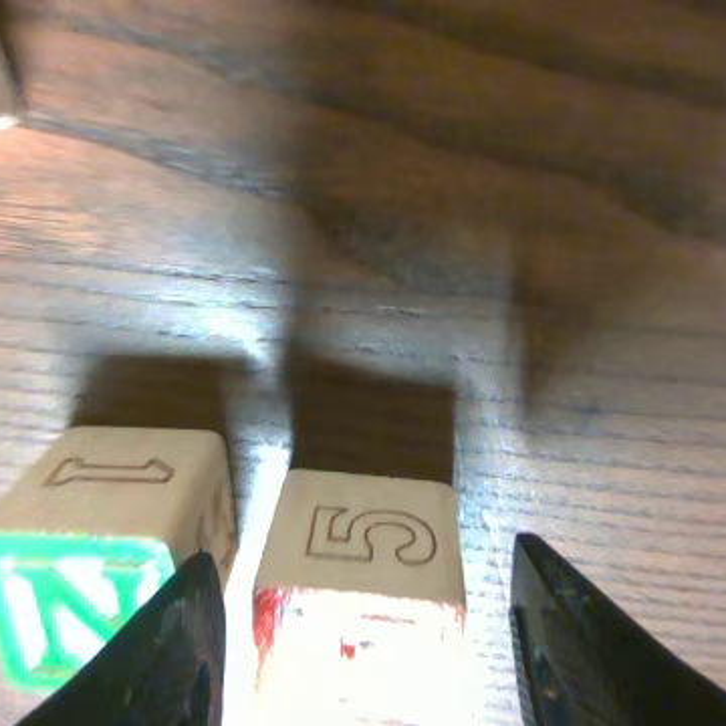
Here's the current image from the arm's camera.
Projected onto the approach axis, the distance from the fingertips to the cube at (119,505) comes to 0.5 centimeters.
Relative to the end effector, the cube at (119,505) falls on the left.
